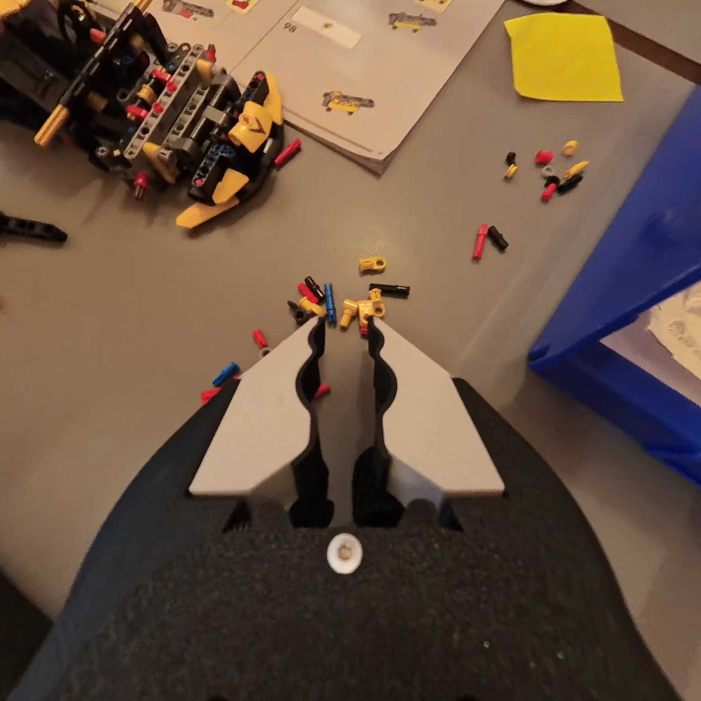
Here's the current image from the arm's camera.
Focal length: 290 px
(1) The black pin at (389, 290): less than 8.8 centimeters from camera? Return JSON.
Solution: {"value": false}
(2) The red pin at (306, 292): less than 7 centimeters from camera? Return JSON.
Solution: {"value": false}
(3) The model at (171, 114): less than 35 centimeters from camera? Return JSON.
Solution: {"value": true}
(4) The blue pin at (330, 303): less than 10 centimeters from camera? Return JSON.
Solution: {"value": false}
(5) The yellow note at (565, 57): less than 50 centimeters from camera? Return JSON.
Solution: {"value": true}
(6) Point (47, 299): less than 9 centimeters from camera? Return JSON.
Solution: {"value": false}
